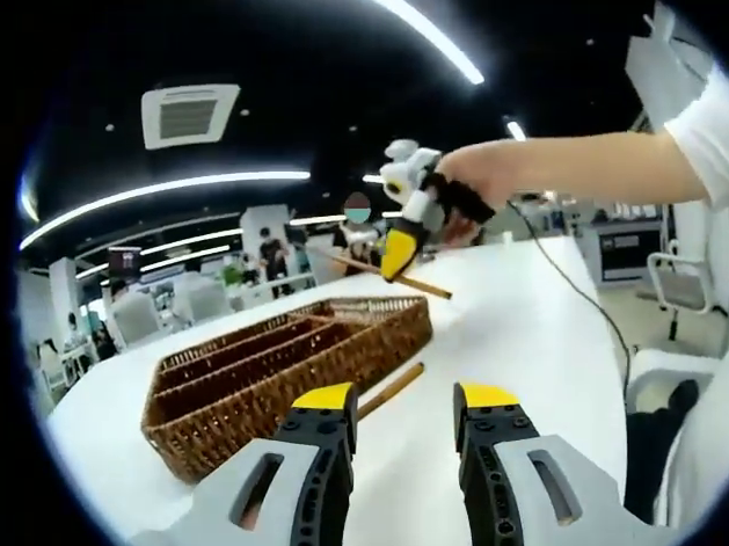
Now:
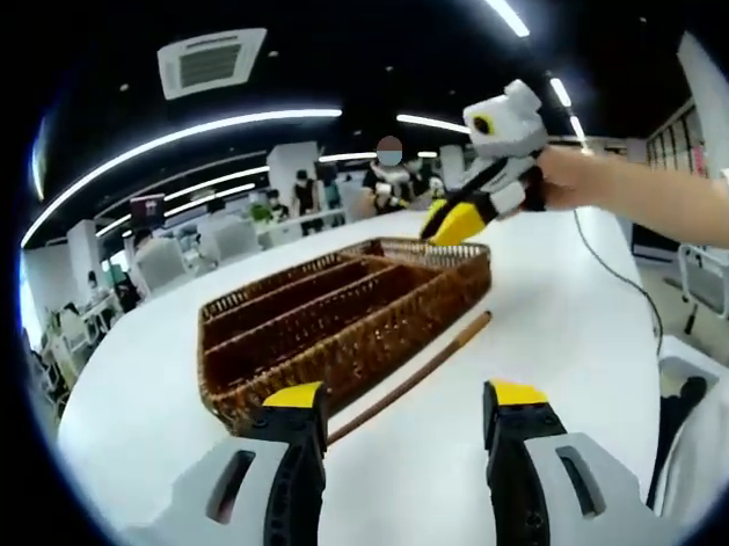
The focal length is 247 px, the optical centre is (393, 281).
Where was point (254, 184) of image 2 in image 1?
[228, 247]
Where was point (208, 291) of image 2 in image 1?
[173, 346]
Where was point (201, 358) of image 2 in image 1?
[150, 400]
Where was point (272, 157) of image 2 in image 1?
[245, 219]
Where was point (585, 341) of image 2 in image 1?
[529, 379]
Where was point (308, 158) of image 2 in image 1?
[279, 221]
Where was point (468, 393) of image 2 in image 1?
[385, 445]
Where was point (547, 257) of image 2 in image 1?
[498, 300]
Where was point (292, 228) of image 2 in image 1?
[263, 293]
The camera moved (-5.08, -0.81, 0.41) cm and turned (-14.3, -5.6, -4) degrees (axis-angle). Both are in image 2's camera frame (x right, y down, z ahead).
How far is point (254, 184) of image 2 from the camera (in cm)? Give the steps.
Match in image 1: (228, 247)
Lens distortion: too large to triangulate
Estimated depth ~ 348.9 cm
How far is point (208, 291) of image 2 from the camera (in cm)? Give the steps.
Match in image 1: (173, 346)
Lens distortion: too large to triangulate
Estimated depth ~ 53.0 cm
